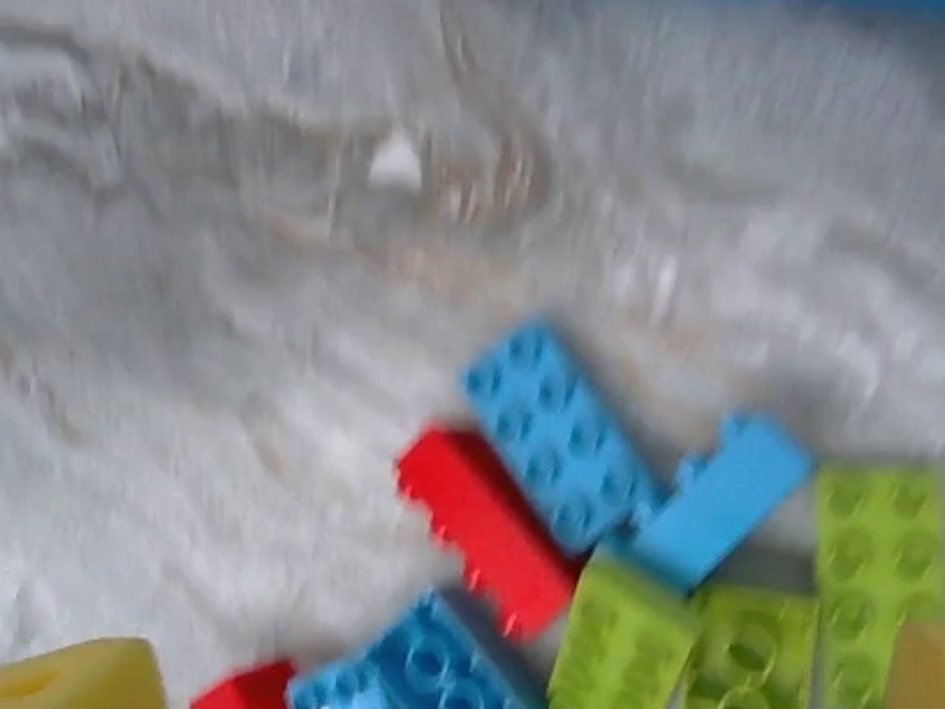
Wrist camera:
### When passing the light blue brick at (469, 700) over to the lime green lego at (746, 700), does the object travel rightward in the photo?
Yes.

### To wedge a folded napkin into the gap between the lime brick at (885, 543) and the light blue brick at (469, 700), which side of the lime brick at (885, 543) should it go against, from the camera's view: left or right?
Left.

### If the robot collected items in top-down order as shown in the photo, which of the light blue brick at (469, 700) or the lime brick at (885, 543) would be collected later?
The light blue brick.

